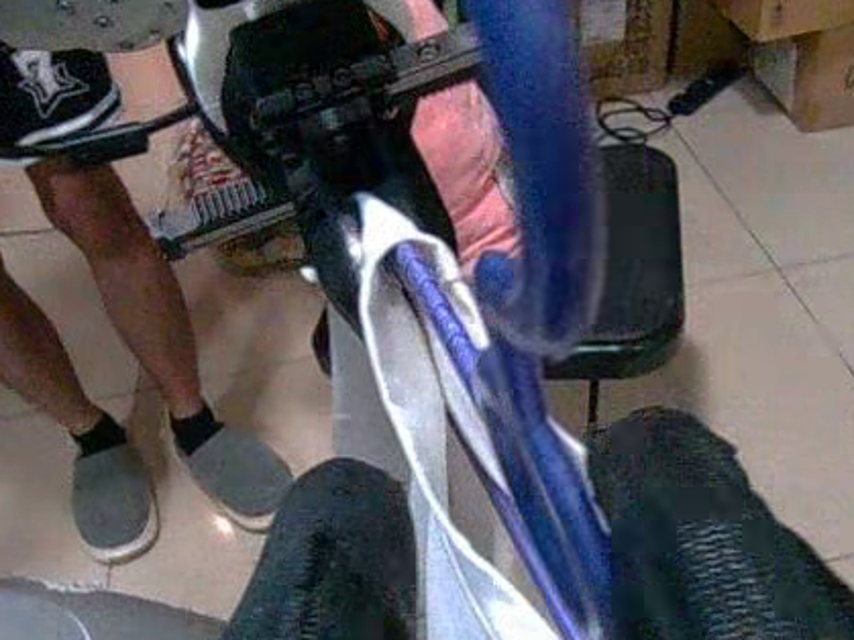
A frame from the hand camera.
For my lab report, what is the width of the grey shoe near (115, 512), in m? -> about 0.112 m
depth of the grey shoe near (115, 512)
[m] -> about 1.161 m
